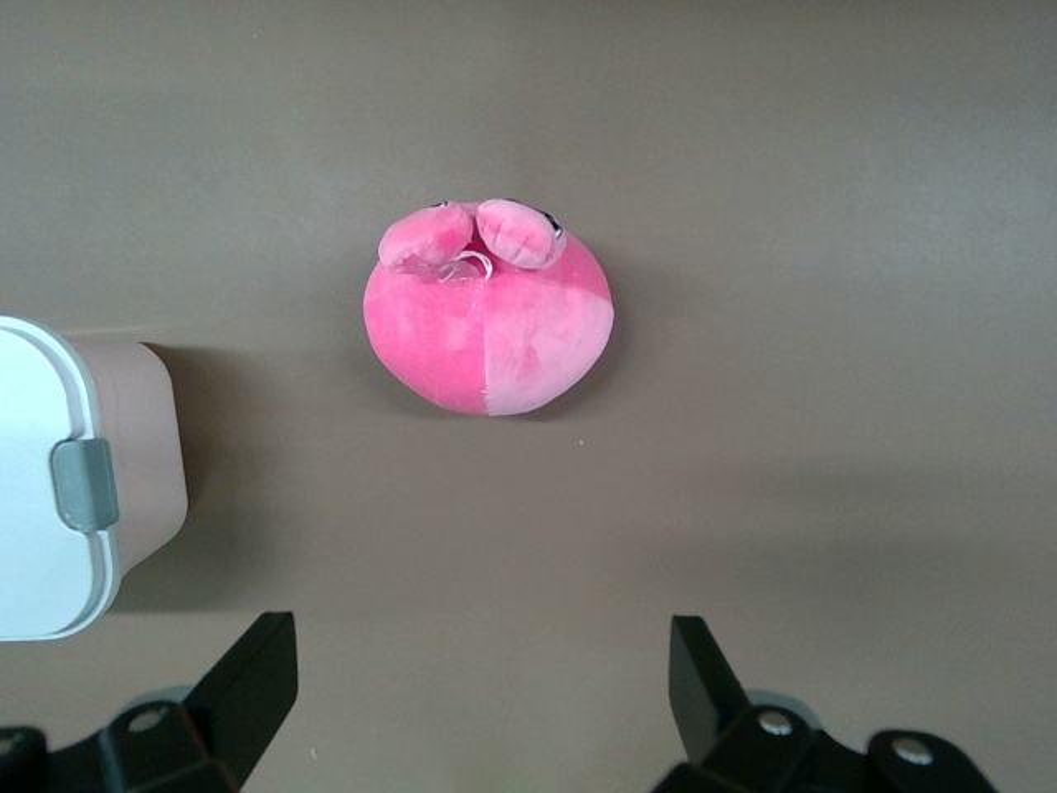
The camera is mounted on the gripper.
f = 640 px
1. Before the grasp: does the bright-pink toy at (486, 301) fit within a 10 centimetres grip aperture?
no
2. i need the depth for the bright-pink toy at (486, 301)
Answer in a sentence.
The distance from the camera to the bright-pink toy at (486, 301) is 418 millimetres.
